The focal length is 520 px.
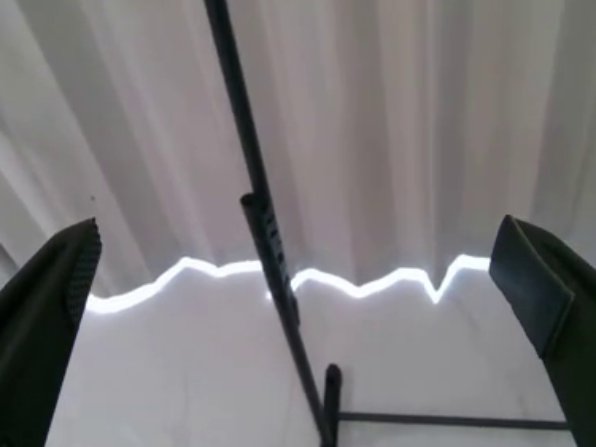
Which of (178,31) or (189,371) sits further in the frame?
(189,371)

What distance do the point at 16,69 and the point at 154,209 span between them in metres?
0.487

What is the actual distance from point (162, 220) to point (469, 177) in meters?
0.807

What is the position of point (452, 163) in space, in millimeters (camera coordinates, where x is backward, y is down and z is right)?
(-1257, -140, 357)

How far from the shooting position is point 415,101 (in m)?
1.153

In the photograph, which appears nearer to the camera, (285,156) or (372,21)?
(372,21)

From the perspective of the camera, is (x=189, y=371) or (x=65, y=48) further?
(x=189, y=371)

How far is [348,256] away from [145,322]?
598 millimetres

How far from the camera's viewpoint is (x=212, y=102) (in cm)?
117.5

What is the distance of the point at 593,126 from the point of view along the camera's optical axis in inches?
45.32

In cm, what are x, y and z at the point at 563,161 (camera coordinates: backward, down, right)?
(-121.6, -13.7, 59.0)

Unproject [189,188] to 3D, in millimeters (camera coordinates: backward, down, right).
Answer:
(-1351, -91, -286)

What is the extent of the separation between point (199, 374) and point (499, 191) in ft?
2.834

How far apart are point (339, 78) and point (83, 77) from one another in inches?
21.81

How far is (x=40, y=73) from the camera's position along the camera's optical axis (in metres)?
1.078

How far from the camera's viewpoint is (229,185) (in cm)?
134.0

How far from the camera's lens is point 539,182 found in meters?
1.258

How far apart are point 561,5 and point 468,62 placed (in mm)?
181

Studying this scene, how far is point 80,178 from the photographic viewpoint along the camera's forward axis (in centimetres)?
125.6

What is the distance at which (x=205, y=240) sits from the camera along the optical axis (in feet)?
4.840

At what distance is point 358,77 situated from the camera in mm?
1125
